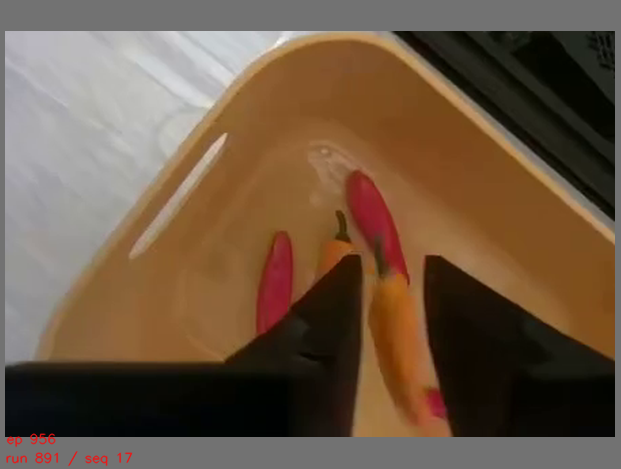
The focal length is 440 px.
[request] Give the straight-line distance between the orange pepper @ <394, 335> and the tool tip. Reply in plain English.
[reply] The orange pepper @ <394, 335> is 10.3cm away.
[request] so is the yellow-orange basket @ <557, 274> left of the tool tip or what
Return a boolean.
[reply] False
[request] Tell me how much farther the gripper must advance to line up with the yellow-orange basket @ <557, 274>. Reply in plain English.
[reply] About 7.5cm.
